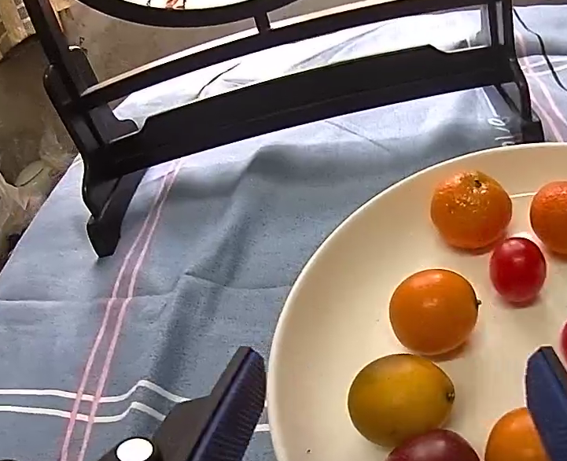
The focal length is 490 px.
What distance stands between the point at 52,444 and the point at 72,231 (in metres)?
0.211

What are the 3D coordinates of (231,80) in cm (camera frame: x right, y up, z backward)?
(-6.3, 16.8, -53.0)

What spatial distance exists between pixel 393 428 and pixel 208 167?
296mm

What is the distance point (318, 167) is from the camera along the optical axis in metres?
0.362

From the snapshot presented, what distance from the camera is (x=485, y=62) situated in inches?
12.86

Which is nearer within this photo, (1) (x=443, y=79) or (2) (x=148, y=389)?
(2) (x=148, y=389)

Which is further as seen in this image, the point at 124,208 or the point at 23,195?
the point at 23,195

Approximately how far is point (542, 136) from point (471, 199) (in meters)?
0.113

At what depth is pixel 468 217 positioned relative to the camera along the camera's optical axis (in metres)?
0.231

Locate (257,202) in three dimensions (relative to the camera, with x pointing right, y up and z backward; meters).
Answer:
(-0.019, 0.020, -0.343)

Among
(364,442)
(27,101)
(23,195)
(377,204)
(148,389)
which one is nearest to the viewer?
(364,442)

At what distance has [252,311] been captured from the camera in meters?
0.278

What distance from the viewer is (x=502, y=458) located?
0.136 meters

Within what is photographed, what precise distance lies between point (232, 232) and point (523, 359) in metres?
0.199

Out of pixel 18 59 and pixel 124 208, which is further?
pixel 18 59

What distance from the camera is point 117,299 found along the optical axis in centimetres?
32.2

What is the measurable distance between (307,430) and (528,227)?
159 millimetres

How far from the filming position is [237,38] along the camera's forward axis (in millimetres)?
337

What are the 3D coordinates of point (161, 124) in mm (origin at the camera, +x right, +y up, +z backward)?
(-105, 87, -393)

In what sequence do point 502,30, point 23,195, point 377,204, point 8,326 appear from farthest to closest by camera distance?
point 23,195 > point 8,326 > point 502,30 > point 377,204

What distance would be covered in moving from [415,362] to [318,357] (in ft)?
0.170

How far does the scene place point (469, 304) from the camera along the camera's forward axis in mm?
193

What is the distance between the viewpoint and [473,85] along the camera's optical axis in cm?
33.8
